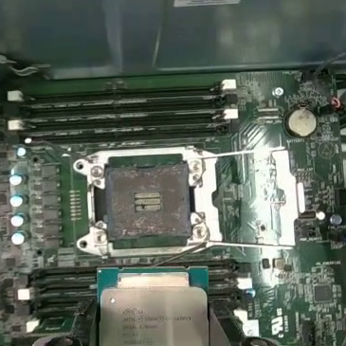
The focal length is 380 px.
The bare open socket seen at (147, 202) less wide than 4 centimeters?
no
How far is the bare open socket seen at (147, 202) away from the cpu seen at (154, 328)?
12.5 centimeters
If you measured from the camera, would the bare open socket seen at (147, 202) or the cpu seen at (154, 328) be closer?
the cpu
